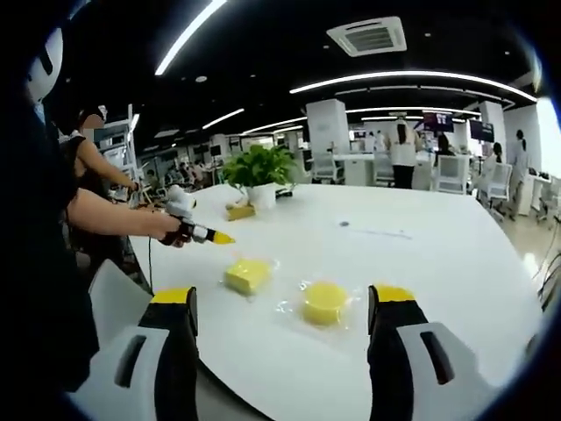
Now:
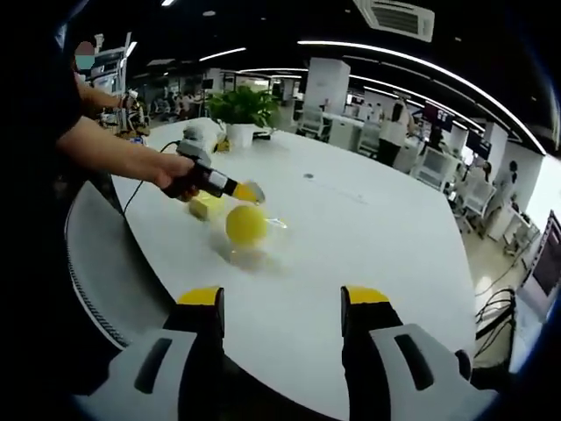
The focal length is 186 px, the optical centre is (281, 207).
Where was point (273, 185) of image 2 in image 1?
[311, 243]
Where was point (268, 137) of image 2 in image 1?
[290, 193]
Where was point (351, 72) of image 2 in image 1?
[346, 108]
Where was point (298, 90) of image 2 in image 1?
[302, 140]
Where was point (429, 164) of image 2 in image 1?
[445, 172]
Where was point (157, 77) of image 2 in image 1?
[166, 149]
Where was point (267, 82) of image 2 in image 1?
[271, 139]
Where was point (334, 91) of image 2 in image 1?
[336, 131]
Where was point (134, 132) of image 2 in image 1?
[152, 205]
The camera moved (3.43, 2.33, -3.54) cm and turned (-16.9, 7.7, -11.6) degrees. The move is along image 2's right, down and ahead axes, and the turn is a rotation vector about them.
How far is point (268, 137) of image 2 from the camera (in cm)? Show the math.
Same point in image 1: (290, 193)
Lens distortion: small
Without the rotation = (290, 193) rotated by (16.9, -7.7, 11.6) degrees = (273, 135)
Disparity in x = 273 - 268 = 5 px, too small to triangulate
Depth ≈ 106.5 cm
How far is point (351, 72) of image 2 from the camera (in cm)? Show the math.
Same point in image 1: (346, 108)
Lens distortion: too large to triangulate
Depth ≈ 457.8 cm
